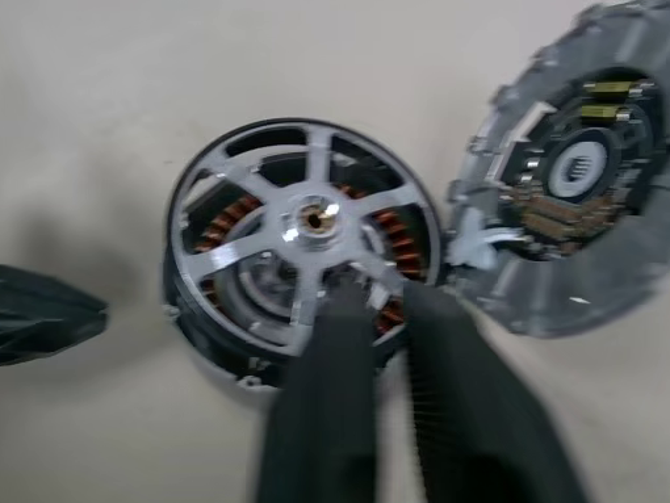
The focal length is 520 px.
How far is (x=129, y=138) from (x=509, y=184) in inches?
6.54

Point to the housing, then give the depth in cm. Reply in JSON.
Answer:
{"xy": [593, 227], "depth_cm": 12.4}

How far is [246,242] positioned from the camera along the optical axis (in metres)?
0.146

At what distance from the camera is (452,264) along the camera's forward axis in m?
0.155

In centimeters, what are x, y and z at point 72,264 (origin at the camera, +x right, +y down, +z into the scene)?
(-9.9, 0.5, 19.4)

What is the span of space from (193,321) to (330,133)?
70mm

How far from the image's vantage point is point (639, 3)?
0.130 meters

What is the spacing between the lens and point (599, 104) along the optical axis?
0.137 m

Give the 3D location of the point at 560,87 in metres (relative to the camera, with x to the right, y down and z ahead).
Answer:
(0.065, -0.048, 0.150)

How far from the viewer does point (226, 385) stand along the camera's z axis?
16.4 cm

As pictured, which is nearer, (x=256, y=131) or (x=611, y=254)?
(x=611, y=254)

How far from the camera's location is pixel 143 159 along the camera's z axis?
224 mm

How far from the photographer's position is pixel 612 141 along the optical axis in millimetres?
130

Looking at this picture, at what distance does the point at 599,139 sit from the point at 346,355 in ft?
0.331

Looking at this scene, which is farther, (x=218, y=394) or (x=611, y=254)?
(x=218, y=394)

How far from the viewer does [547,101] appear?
153 millimetres

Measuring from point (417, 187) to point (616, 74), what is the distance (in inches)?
2.43
